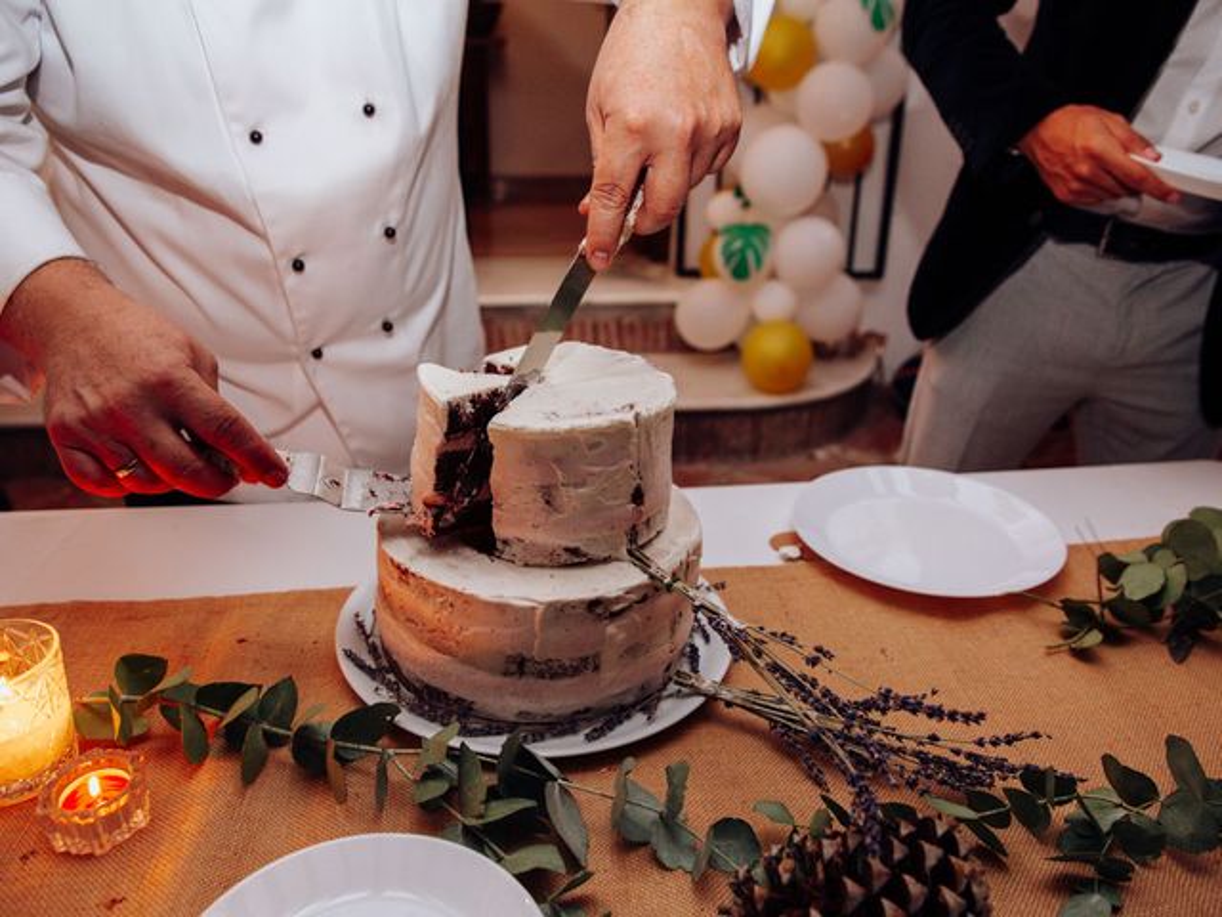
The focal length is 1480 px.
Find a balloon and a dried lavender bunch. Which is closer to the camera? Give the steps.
Balloon: pixel (783, 170), depth ≈ 256.4 cm
Dried lavender bunch: pixel (844, 721), depth ≈ 97.2 cm
Depths: 97.2 < 256.4
Closer to the camera: dried lavender bunch
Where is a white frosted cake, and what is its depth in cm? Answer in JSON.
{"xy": [541, 539], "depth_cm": 101.4}
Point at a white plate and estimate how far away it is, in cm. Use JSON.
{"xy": [493, 744], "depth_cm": 100.3}
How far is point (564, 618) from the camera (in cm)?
99.2
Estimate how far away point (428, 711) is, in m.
1.034
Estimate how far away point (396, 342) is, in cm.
139.5
